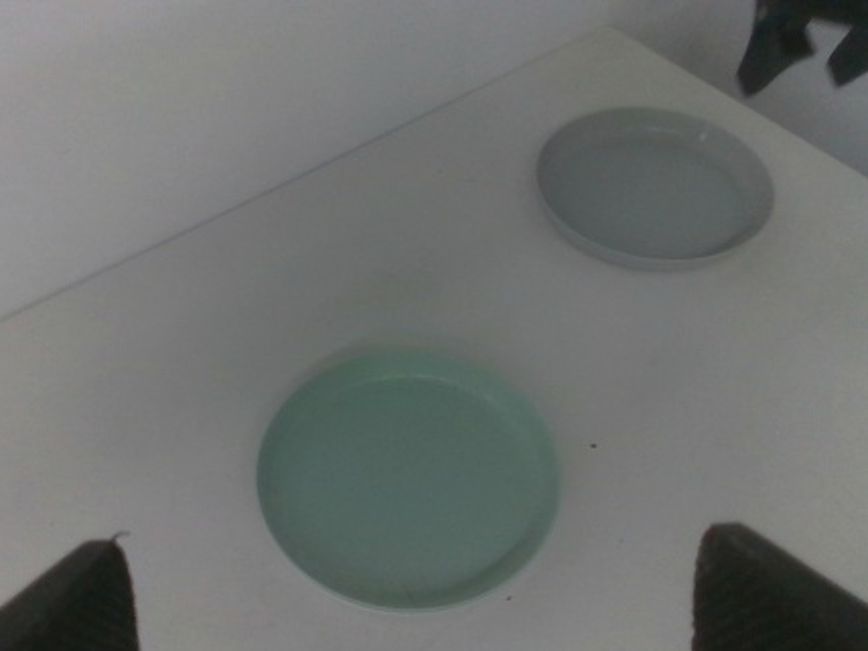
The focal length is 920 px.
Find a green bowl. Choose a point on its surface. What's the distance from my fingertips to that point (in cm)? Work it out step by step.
Where the fingertips would meet: at (413, 604), depth ≈ 11.9 cm
Green bowl: at (408, 473), depth ≈ 59.2 cm
Ahead = object depth − fingertip depth = 59.2 − 11.9 = 47.3 cm
Right of the fingertips ≈ 1.3 cm
Down from the fingertips ≈ 3.9 cm
Straight-line distance = √(ahead² + right² + down²) = √(47.3² + 1.3² + 3.9²) = 47.5 cm
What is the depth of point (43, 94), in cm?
58.5
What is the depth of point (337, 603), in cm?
53.6
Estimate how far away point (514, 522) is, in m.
0.567
